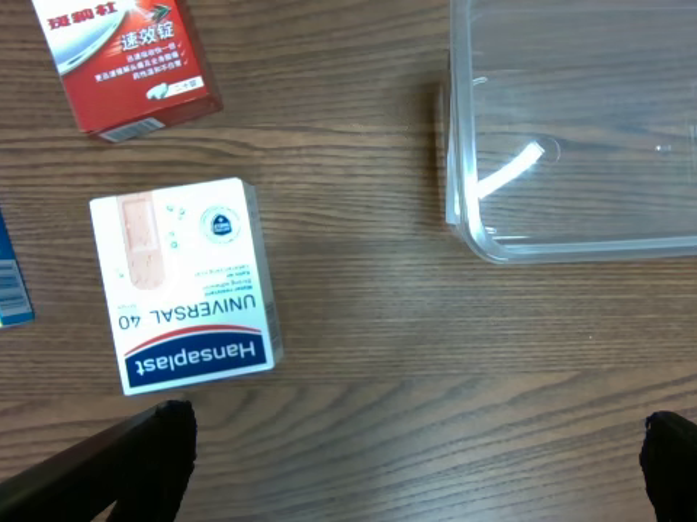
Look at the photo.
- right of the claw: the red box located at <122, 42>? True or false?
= false
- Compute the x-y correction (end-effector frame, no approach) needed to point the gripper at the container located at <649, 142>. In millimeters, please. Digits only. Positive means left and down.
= (-157, -6)
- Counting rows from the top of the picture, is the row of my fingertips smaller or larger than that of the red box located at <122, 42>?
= larger
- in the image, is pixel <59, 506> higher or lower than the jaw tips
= lower
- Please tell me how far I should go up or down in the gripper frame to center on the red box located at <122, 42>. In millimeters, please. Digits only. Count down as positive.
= -68
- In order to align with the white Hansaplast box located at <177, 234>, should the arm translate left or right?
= left
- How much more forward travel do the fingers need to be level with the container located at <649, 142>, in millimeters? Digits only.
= 249
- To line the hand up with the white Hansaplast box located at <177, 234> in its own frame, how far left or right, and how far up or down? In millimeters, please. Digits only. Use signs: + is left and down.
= (128, 25)
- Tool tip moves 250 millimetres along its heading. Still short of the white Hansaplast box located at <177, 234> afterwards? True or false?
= false
